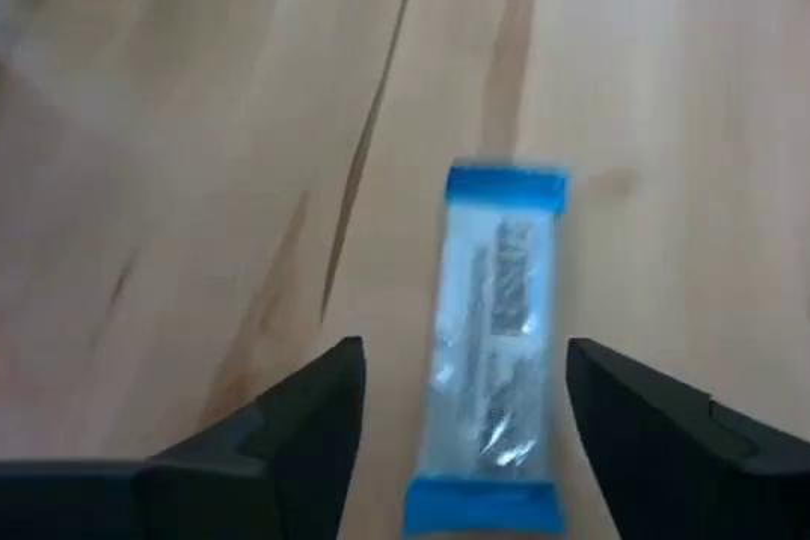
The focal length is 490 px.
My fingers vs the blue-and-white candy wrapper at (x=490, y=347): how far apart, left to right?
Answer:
0.007 meters right
